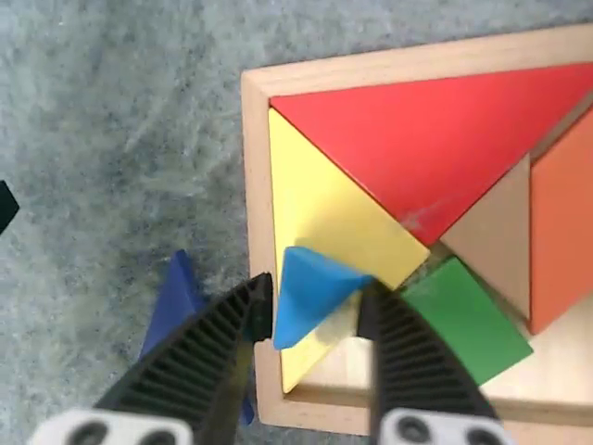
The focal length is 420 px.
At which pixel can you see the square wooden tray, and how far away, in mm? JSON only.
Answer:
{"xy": [252, 213], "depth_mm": 157}

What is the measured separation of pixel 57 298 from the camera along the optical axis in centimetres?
20.7

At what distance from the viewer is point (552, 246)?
12.4cm

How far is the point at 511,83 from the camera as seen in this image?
0.12 metres

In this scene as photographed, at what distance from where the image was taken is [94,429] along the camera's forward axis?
0.236 ft

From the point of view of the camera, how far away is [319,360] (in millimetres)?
153

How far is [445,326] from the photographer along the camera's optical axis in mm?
136

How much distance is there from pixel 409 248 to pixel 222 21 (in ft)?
0.36

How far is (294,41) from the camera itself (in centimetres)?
15.0

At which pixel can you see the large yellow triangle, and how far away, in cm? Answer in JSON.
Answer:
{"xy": [323, 217], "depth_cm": 14.6}

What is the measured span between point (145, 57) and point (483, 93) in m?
0.13

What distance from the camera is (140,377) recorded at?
0.09m

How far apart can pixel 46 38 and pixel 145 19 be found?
0.181 feet

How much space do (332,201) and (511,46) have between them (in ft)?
0.23

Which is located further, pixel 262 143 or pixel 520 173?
pixel 262 143

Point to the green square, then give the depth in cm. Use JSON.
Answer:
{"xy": [462, 321], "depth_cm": 13.5}

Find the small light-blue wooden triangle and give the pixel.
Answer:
(306, 300)

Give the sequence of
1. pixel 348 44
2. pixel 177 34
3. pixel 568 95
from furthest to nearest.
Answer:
pixel 177 34
pixel 348 44
pixel 568 95

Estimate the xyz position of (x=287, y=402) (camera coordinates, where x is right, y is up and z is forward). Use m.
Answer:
(-0.002, -0.068, 0.154)

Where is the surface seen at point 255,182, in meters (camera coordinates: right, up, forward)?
(-0.014, 0.013, 0.155)

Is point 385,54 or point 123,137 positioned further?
point 123,137
